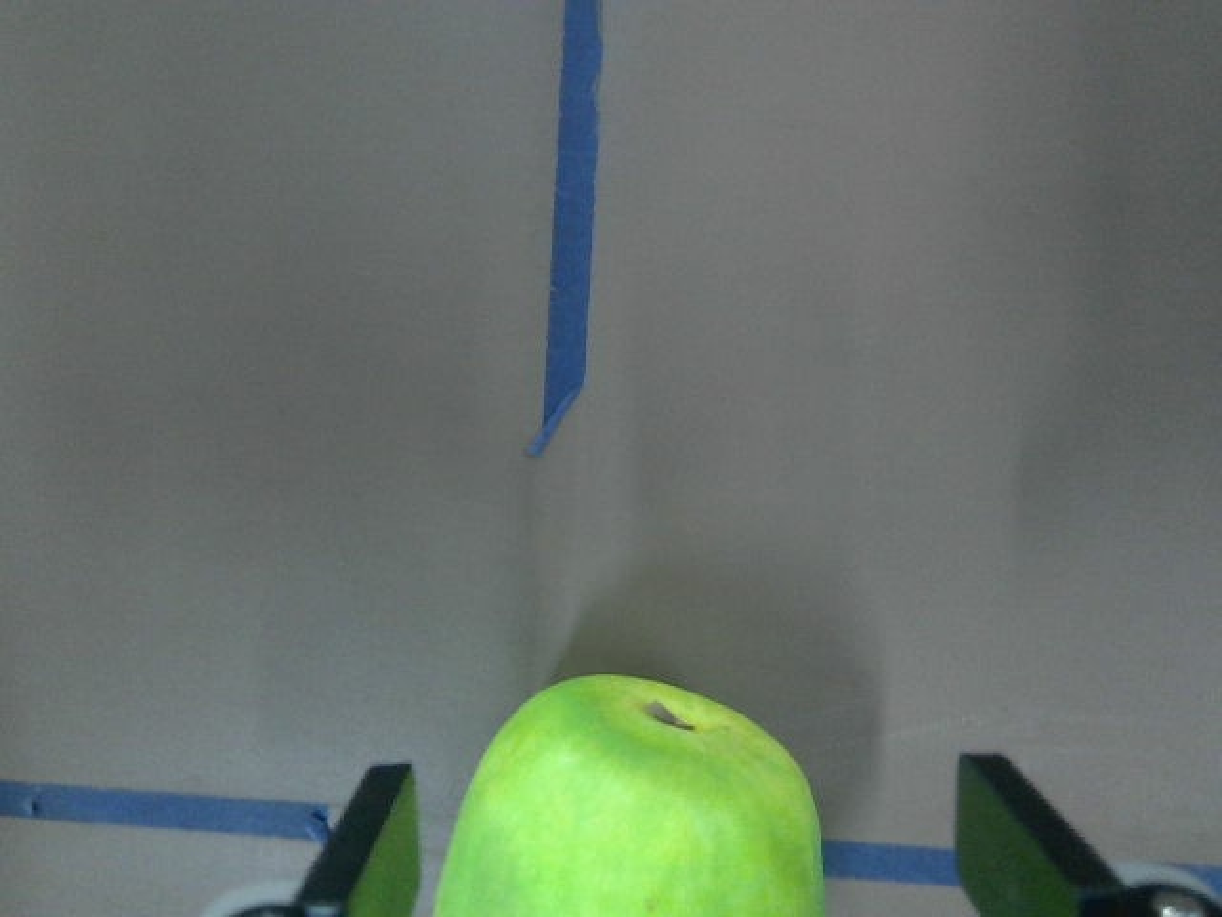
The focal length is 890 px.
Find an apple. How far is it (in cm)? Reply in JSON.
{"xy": [625, 797], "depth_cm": 17.4}
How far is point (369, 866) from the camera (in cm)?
11.8
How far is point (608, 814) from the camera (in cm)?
17.3
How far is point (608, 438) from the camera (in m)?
0.223
